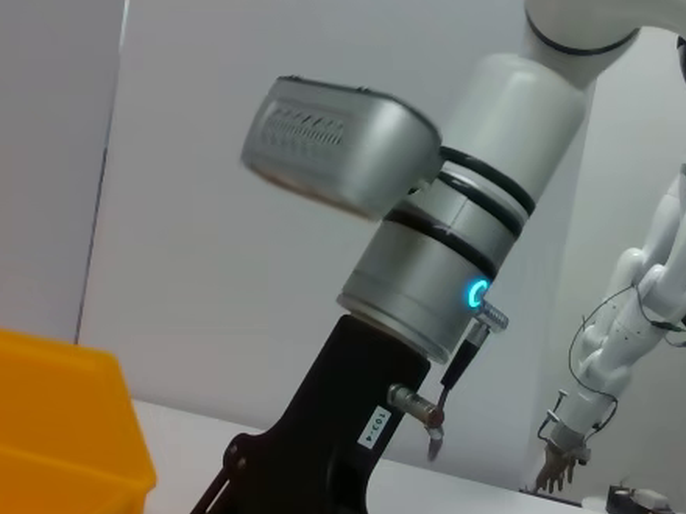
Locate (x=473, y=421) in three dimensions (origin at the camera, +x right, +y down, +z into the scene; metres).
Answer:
(0.109, 0.137, 0.797)

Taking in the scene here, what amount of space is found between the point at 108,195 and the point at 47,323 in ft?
0.397

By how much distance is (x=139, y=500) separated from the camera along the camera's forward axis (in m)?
0.497

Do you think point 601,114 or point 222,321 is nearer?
point 222,321

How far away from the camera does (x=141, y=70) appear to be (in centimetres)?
82.3

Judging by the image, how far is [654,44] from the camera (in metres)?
2.390

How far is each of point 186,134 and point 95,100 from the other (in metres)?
0.080

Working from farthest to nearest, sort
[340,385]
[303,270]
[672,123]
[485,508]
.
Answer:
[672,123]
[303,270]
[485,508]
[340,385]

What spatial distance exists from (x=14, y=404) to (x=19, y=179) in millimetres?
305

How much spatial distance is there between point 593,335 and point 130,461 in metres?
1.654

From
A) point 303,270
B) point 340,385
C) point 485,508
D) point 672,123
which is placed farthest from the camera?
point 672,123

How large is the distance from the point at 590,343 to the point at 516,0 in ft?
4.532

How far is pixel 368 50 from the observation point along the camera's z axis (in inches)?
31.06

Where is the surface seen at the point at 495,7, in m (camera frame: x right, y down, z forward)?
(0.124, -0.205, 0.769)

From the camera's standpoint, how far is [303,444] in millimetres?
422

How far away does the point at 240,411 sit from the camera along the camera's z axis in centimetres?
83.2

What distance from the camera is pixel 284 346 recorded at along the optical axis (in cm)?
82.1

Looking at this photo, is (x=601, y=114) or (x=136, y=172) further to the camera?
(x=601, y=114)

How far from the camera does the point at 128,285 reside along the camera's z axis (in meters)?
0.841

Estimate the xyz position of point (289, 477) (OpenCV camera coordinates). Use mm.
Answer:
(-23, 97, 421)

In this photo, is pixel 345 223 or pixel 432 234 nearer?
pixel 432 234

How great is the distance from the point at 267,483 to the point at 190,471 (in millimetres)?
280

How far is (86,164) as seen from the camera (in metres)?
0.819
